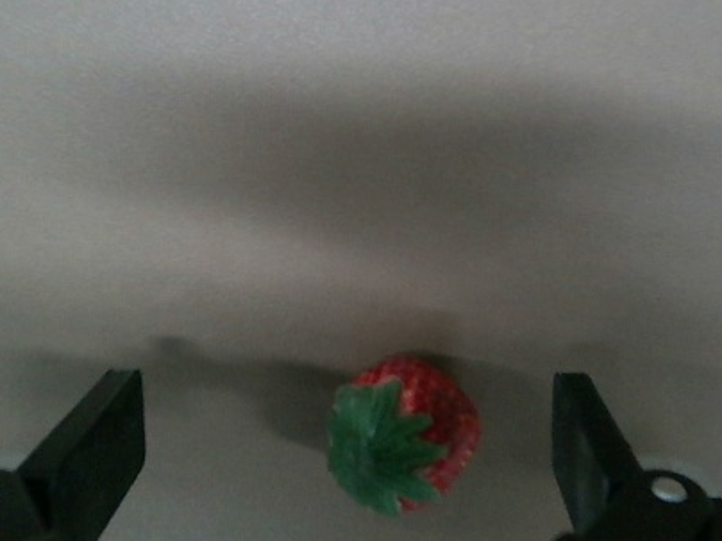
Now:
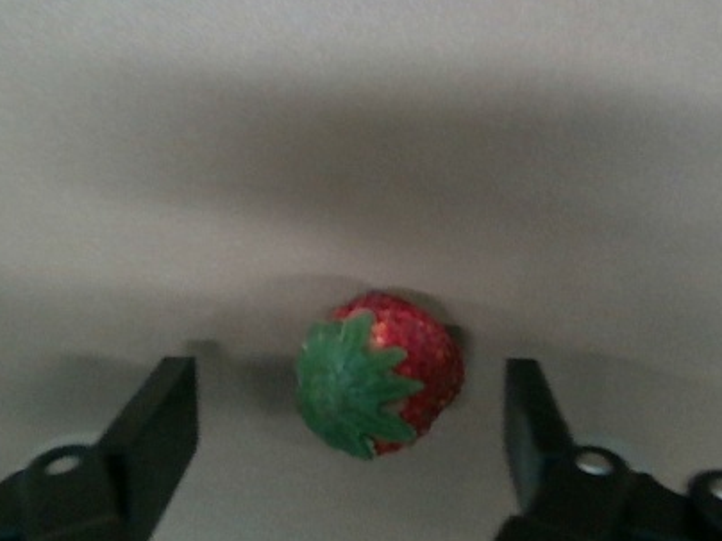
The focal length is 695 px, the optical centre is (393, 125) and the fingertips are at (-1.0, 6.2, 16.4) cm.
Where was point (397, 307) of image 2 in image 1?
[423, 374]
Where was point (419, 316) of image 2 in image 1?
[443, 383]
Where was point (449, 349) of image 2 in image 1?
[470, 410]
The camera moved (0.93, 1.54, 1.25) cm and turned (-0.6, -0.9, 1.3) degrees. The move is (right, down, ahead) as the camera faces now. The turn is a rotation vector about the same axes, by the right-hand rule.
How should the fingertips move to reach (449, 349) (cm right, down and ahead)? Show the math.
Same point in image 1: (470, 410)
Lens distortion: small
With the camera's turn undone = (470, 410) rotated by (0.6, 0.9, -1.3) degrees = (487, 400)
Disparity in y = 400 - 349 = 51 px
Pixels from centre = 400 - 125 = 275 px
Depth = (focal length * move down - pixels from centre * move ahead) / disparity = (695 * 1.54 - 275 * 1.25) / 51 = (1070.3 - 343.75) / 51 = 726.55 / 51 = 14.2 cm
Right of the camera = (x - centre x) * depth / focal length = (449 - 393) * 14.2 / 695 = 1.1 cm
Down from the camera = (y - centre y) * depth / focal length = (349 - 125) * 14.2 / 695 = 4.6 cm
From the fingertips = (right, down, depth) - fingertips = (1.1, 4.6, 14.2) - (-1.0, 6.2, 16.4) = (2.1, -1.6, -2.2) cm
If I closed now, would that point be between the fingertips? maybe
